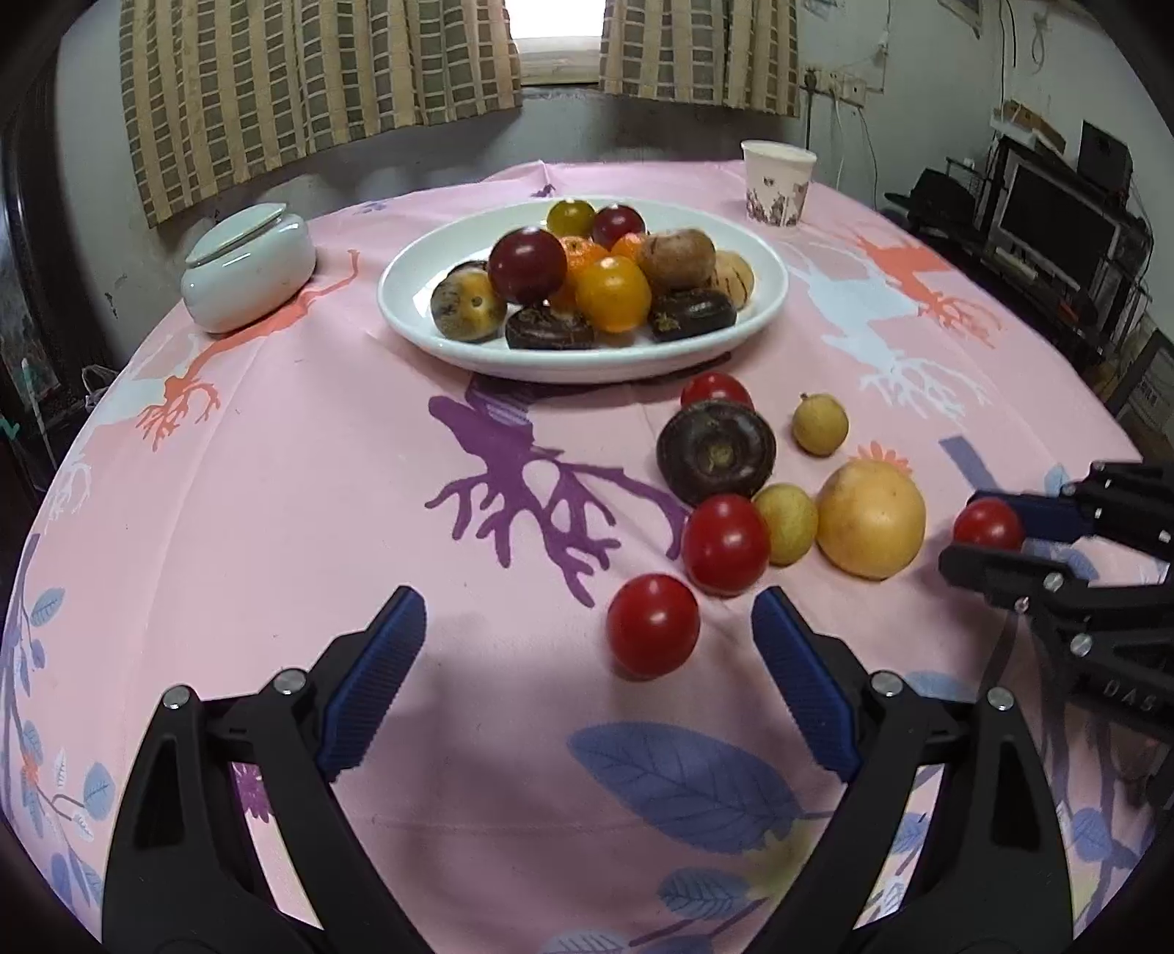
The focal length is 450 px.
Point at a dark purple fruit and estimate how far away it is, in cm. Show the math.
Position in the image: (715, 448)
Edge pixels: (657, 460), (775, 441)
Size in the image = sqrt((775 - 657)^2 + (460 - 441)^2) = 120 px
Physical size ≈ 4.4 cm
Depth = focal length * physical size / size in the image = 450 * 4.4 / 120 = 16.5 cm
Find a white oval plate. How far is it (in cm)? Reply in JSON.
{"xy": [417, 269], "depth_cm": 27.3}
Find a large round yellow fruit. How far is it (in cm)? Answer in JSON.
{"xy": [870, 508], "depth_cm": 13.1}
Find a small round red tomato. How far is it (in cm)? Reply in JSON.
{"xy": [654, 617], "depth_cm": 11.7}
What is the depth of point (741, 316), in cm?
23.7
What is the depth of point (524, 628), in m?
0.14
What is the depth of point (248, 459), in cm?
18.7
